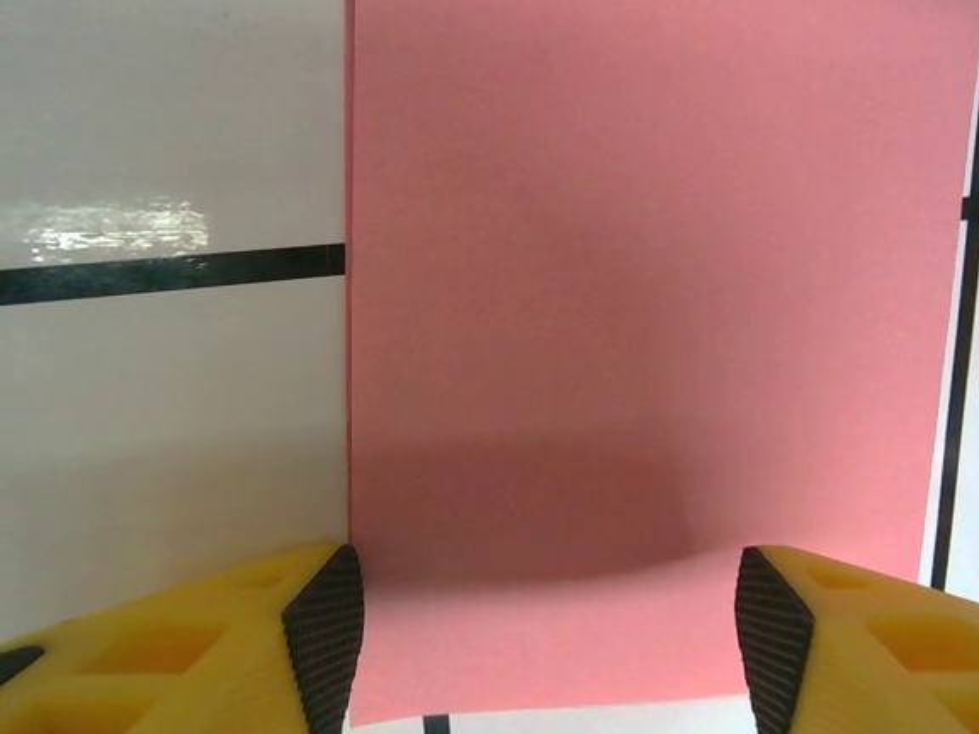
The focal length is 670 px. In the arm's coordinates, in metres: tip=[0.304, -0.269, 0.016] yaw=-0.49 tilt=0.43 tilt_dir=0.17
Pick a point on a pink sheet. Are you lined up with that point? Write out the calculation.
Pink sheet: at (663, 148)
Spot straight below the gripper: (531, 545)
Error right in the picture ≈ 0.020 m
Error up in the picture ≈ 0.058 m
Picture right, in the arm's axes = (cos(yaw), sin(yaw)) = (cos(-0.49), sin(-0.49)) = (0.882, -0.471)
Picture up, in the arm's axes = (-sin(yaw), cos(yaw)) = (0.471, 0.882)
Move = error right × picture right + error up × picture up = 0.020 × (0.882, -0.471) + 0.058 × (0.471, 0.882) = (0.045, 0.042) m
Goal = tip + move = (0.304, -0.269) + (0.045, 0.042) = (0.349, -0.227) m
Distance to move = √(0.045² + 0.042²) = 0.062 m
Lined up (within 0.02 m)? 0.062 ≥ 0.02, so no
